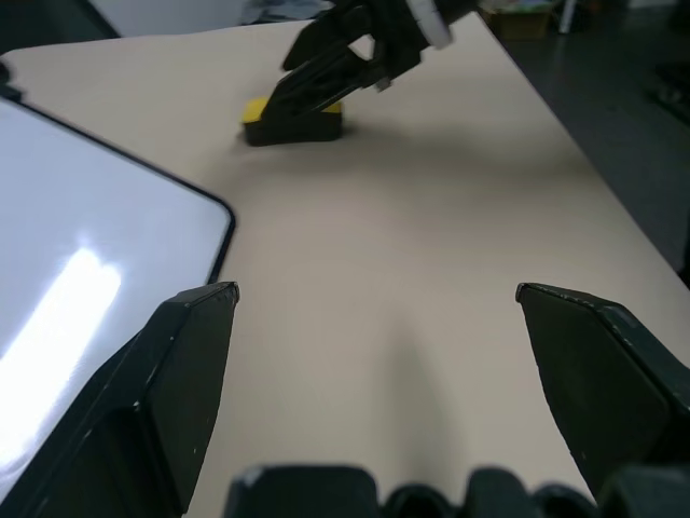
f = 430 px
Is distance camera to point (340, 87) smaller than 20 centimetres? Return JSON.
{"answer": false}
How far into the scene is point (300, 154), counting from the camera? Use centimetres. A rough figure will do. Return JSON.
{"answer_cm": 28}
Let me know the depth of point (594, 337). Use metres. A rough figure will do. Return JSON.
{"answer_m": 0.07}
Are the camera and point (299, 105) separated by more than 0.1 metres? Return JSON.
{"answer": true}
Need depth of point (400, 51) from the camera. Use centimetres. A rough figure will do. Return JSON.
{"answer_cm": 24}
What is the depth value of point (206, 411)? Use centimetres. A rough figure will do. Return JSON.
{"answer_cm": 8}
